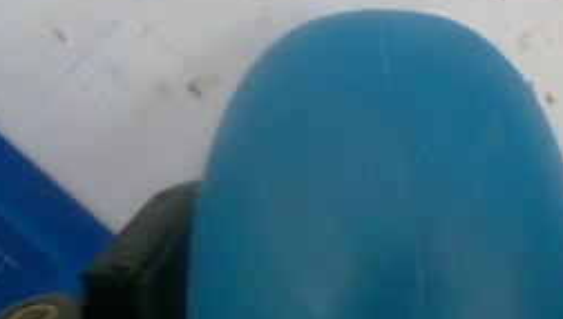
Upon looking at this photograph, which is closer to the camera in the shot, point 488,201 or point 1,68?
point 488,201

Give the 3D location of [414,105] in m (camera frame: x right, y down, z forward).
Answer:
(0.020, -0.008, 0.073)

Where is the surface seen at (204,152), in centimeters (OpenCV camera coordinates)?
(-3.4, -0.3, 21.8)

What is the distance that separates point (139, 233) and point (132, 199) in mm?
145

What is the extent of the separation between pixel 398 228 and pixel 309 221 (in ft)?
0.040

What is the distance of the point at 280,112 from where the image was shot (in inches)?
3.03

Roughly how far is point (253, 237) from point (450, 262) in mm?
27

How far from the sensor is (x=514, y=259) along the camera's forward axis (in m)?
0.064

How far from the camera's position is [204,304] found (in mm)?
70

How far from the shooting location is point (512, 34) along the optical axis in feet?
0.657

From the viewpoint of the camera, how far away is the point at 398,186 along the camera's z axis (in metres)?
0.067

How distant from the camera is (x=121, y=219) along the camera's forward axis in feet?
0.742

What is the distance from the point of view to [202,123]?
215 millimetres

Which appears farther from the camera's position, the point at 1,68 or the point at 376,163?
the point at 1,68

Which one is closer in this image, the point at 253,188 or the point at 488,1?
the point at 253,188

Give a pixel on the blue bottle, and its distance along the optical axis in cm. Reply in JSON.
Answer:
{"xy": [392, 215], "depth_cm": 6.6}

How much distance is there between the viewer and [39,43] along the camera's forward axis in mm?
210

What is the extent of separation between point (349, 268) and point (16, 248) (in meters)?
0.152
